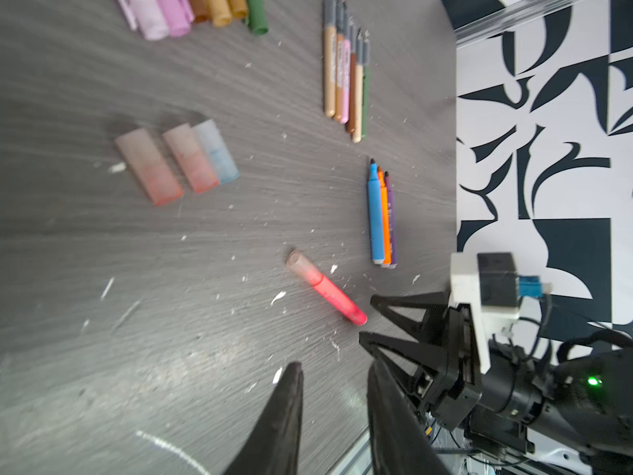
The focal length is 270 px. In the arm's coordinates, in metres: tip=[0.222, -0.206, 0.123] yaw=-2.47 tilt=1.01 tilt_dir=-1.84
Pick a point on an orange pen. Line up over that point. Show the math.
Orange pen: pixel (383, 187)
Going straight down, the gripper lands at: (183, 323)
Gap right in the picture ≈ 0.234 m
Gap up in the picture ≈ 0.113 m
Picture right, in the arm's axes = (cos(yaw), sin(yaw)) = (cos(-2.47), sin(-2.47)) = (-0.783, -0.622)
Picture up, in the arm's axes = (-sin(yaw), cos(yaw)) = (0.622, -0.783)
Move = gap right × picture right + gap up × picture up = 0.234 × (-0.783, -0.622) + 0.113 × (0.622, -0.783) = (-0.113, -0.234) m
Target = tip + move = (0.222, -0.206) + (-0.113, -0.234) = (0.109, -0.440) m
Distance to move = √((-0.113)² + (-0.234)²) = 0.260 m
Lined up before moving (within 0.02 m)? 0.260 ≥ 0.02, so no
